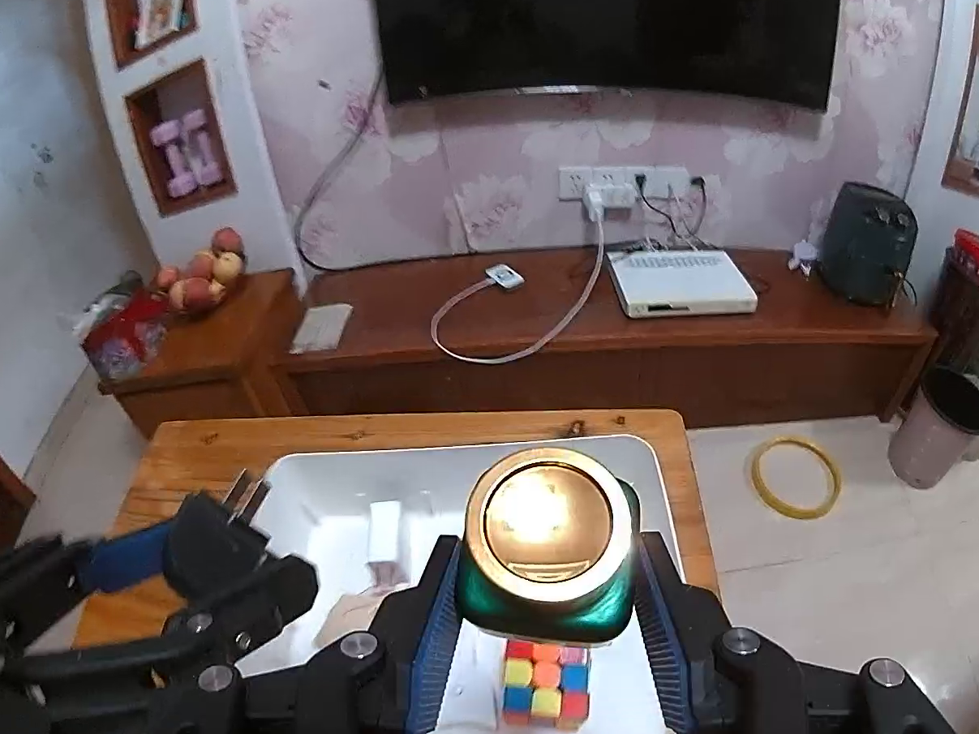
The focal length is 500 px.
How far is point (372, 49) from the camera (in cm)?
85.7
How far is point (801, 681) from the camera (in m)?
0.061
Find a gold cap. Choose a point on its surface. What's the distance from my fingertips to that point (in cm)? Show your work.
Where the fingertips would meet: pixel (554, 556), depth ≈ 12.9 cm
Gold cap: pixel (550, 527), depth ≈ 8.6 cm
Ahead = object depth − fingertip depth = 8.6 − 12.9 = -4.3 cm
Right of the fingertips ≈ -0.1 cm
Down from the fingertips ≈ -1.7 cm
Total distance = √(ahead² + right² + down²) = √((-4.3)² + (-0.1)² + (-1.7)²) = 4.6 cm
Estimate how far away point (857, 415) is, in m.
1.331
